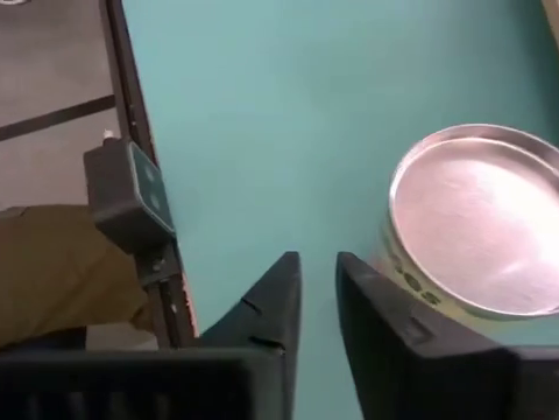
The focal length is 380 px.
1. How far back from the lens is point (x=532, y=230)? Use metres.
0.116 metres
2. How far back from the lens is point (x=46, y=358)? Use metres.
0.035 metres
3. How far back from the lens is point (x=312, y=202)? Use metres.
0.233 metres
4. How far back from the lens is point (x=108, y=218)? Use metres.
0.182 metres
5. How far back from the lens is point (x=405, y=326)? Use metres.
0.064 metres
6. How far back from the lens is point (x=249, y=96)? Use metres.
0.277 metres
